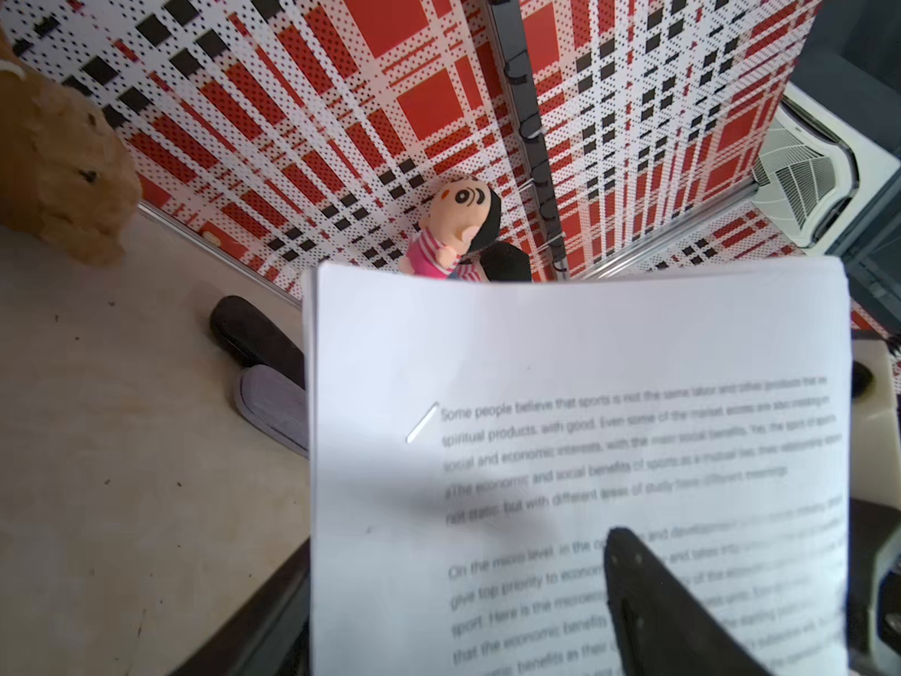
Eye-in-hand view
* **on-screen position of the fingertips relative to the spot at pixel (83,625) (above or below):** above
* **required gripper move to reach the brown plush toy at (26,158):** 299 mm to the left, then 72 mm up, then 216 mm forward
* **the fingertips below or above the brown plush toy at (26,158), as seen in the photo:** below
